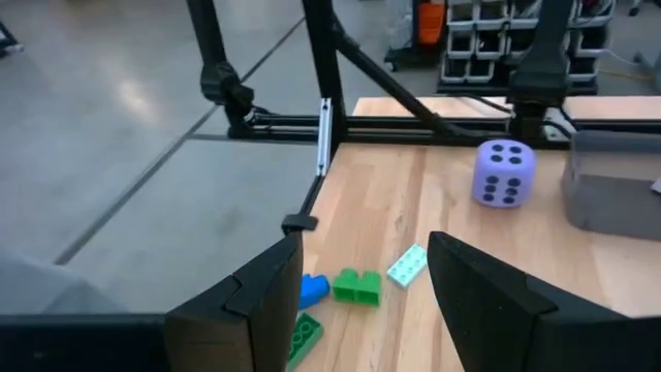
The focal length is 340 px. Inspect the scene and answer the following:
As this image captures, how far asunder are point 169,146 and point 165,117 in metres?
0.487

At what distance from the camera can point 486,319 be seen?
7.1cm

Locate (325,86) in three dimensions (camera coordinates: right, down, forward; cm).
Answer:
(-1.2, -19.3, 63.6)

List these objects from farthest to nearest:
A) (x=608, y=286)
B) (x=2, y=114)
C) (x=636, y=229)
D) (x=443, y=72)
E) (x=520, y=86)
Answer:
(x=2, y=114) → (x=443, y=72) → (x=520, y=86) → (x=636, y=229) → (x=608, y=286)

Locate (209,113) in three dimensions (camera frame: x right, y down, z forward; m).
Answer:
(-1.005, -0.611, 2.725)

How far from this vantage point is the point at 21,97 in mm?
3602

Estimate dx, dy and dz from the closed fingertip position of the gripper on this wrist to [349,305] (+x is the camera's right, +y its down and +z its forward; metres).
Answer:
(0.013, 0.141, 0.343)

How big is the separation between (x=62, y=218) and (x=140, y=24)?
13.274 feet

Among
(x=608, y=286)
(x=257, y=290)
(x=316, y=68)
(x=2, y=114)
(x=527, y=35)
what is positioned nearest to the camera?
(x=257, y=290)

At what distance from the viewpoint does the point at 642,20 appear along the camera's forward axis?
2552 mm

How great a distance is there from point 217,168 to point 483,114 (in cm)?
180.3

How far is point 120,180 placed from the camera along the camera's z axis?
7.313 feet

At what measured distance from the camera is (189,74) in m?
3.367

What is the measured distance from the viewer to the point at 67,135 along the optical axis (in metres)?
2.821

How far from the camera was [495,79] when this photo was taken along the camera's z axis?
2.042 meters

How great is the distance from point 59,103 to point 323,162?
392.6 centimetres

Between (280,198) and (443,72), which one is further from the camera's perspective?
(443,72)

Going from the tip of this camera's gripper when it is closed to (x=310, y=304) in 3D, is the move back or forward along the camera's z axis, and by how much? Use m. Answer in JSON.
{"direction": "forward", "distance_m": 0.346}

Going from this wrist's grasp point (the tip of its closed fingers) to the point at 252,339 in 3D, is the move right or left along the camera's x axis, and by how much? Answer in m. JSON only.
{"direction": "left", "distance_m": 0.025}

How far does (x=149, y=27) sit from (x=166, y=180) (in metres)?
3.755

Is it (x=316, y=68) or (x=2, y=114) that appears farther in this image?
(x=2, y=114)

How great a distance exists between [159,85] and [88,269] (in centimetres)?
219.3

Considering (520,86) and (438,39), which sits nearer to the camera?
(520,86)

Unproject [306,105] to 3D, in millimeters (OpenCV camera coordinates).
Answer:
(-192, -610, 2490)

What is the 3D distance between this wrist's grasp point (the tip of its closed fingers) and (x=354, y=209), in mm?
471

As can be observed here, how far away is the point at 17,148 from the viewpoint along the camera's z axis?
2793 millimetres

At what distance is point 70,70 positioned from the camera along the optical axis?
3964 millimetres
